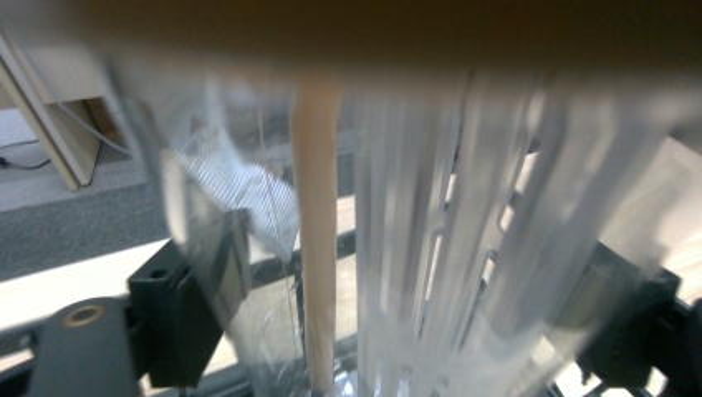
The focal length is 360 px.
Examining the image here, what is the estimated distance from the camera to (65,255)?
3.501 feet

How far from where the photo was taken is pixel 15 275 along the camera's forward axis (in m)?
1.009

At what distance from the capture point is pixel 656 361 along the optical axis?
65mm

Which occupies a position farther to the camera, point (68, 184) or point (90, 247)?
point (68, 184)

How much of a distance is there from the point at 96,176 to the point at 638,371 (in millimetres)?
1656

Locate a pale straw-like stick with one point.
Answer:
(317, 248)

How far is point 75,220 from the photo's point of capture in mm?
1179

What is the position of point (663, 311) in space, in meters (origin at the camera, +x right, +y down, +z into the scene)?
(0.056, 0.020, 0.064)

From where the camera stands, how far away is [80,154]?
1.312 meters

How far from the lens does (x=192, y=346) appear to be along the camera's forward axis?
71 millimetres

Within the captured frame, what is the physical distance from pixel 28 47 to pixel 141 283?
4.598ft

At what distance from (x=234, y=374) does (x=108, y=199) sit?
136.8cm

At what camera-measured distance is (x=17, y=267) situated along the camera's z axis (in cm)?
103.3

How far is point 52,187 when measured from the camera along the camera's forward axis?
1301 millimetres

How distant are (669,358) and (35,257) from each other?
55.84 inches

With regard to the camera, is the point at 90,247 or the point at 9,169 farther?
the point at 9,169

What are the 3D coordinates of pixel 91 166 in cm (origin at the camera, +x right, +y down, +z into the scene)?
(-99.9, -12.6, 137.3)

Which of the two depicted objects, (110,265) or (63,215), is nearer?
(110,265)
